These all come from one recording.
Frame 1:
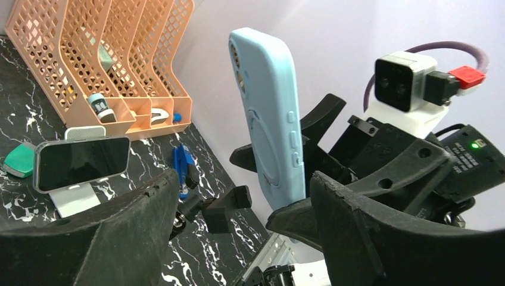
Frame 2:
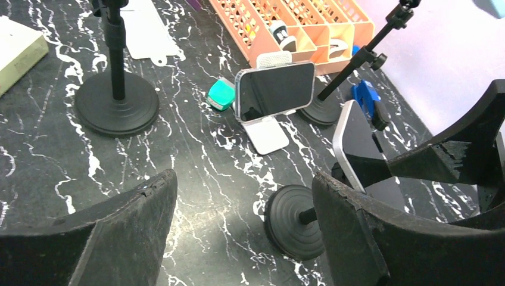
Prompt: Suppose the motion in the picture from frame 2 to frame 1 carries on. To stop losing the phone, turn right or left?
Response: left

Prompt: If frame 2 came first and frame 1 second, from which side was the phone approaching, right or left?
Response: right

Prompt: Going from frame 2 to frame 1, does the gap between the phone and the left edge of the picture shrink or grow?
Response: shrink

